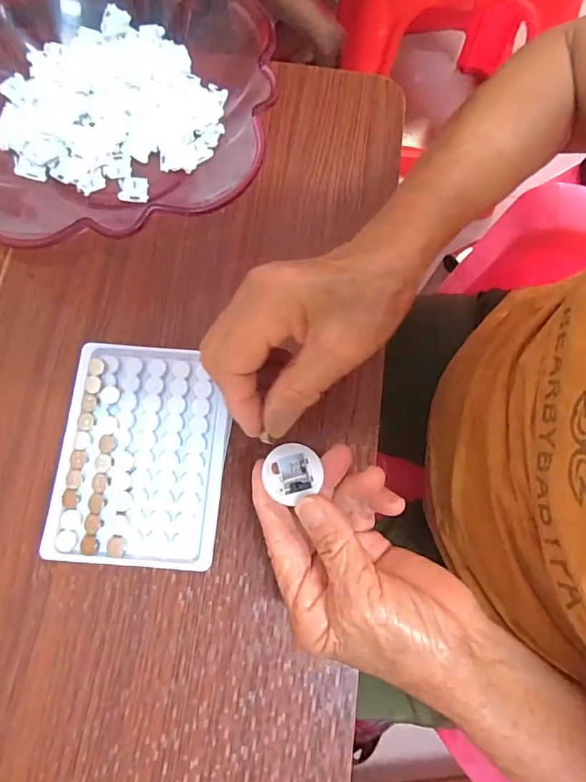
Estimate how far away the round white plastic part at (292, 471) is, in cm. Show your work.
Endpoints: (292, 442), (292, 507)
Real span ≈ 3.6 cm
Span in pixels = 507 - 442 = 65 px
Focal length ≈ 460 px
Depth = focal length * real span / span in pixels = 460 * 3.6 / 65 = 25.5 cm
